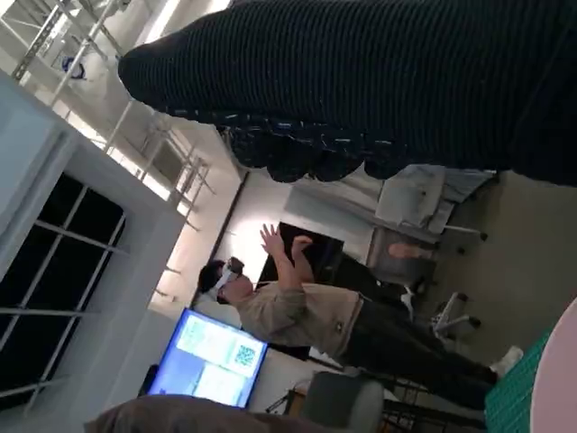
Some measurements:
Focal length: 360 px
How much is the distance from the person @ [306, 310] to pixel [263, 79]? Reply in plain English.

Somewhere around 55.3 in.

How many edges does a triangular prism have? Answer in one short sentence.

A triangular prism has nine edges.

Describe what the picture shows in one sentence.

In a tilted view of a room, a person wearing a headset stands with their hands raised near a lit screen and some chairs, with a dark ribbed object close to the camera at the top.

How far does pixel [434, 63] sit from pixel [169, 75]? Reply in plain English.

It comes to 2.5 in.

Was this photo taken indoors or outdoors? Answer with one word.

Indoors

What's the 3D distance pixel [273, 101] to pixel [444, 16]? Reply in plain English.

They're about 1.6 in apart.

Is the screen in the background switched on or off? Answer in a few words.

It is switched on.

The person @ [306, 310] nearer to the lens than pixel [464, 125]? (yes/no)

no

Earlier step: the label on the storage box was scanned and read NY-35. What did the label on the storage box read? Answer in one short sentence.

The label on the storage box read NY-35.

